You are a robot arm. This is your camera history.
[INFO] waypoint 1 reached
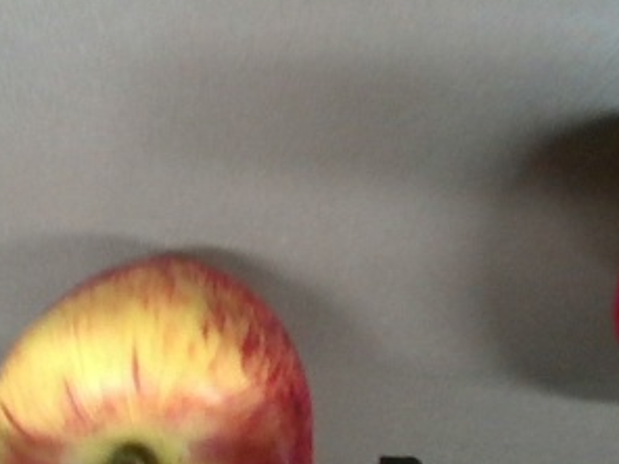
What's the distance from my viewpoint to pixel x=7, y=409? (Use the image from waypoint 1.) 160 millimetres
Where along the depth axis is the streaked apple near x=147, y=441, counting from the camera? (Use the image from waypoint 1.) 159 millimetres
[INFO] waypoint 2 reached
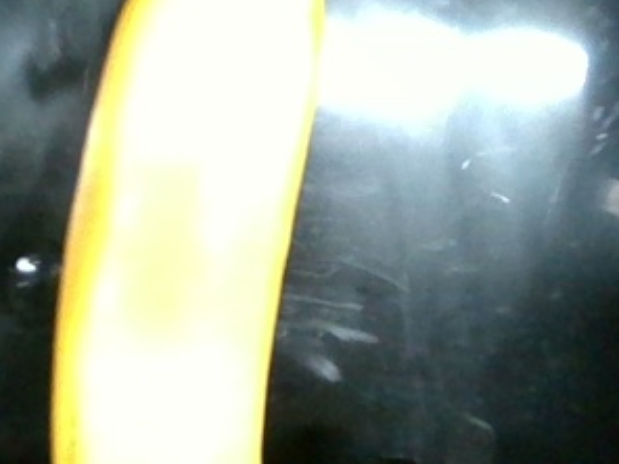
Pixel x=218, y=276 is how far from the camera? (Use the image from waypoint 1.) 199 millimetres
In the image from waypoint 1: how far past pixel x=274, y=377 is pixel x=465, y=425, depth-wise 59 millimetres
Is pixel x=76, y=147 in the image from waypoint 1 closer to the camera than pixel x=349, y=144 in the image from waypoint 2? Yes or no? no
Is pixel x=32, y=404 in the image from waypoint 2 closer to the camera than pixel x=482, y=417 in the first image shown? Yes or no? yes
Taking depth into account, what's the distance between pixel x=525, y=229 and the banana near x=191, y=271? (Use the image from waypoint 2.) 82 millimetres
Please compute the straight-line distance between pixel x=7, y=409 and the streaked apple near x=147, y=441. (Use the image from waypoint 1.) 30 millimetres
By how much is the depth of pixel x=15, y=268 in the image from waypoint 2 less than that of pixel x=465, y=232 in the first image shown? 62 millimetres
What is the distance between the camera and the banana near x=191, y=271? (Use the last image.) 119 millimetres
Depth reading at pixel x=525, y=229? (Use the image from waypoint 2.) 174 millimetres
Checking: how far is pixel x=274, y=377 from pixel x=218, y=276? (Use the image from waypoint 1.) 38 millimetres
